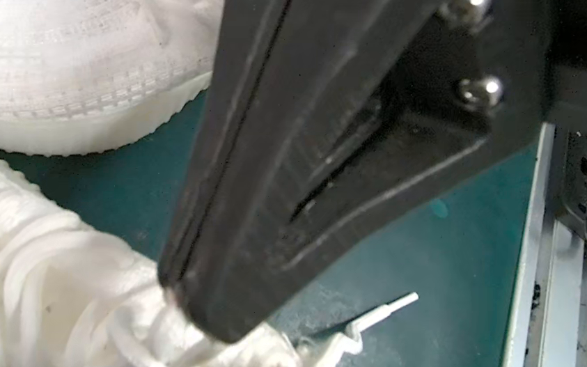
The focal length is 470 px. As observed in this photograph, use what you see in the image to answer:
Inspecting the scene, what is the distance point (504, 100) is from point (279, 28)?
0.04 metres

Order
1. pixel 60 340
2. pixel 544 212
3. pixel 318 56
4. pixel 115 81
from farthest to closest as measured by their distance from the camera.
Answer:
1. pixel 544 212
2. pixel 115 81
3. pixel 60 340
4. pixel 318 56

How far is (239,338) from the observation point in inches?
3.36

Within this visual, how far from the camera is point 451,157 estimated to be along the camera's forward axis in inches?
3.68

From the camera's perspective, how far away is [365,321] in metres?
0.23

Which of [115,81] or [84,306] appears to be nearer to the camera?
[84,306]

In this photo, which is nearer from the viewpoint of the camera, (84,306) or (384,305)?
(84,306)

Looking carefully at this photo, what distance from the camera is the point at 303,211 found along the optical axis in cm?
9.0

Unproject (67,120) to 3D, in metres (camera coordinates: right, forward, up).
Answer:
(-0.088, 0.168, 0.023)

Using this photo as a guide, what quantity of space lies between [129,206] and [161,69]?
58mm

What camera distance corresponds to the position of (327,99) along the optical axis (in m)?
0.07

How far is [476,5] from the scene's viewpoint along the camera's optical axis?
73 millimetres

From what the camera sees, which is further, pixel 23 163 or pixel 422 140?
pixel 23 163

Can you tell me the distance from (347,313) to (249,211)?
168mm

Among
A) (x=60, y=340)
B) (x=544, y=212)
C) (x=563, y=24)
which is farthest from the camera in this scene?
(x=544, y=212)

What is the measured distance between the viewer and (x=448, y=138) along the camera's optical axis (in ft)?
0.31

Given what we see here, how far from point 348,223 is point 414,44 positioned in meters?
0.03

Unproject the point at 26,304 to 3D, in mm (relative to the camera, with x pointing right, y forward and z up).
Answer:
(-71, 116, -31)

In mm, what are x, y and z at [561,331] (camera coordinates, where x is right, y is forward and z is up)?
(138, 294, -72)

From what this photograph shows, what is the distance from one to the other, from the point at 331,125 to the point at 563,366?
26.5 cm

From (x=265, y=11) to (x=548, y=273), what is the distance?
0.28 meters

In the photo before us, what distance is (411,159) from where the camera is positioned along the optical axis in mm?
93

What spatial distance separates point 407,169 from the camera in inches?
3.64
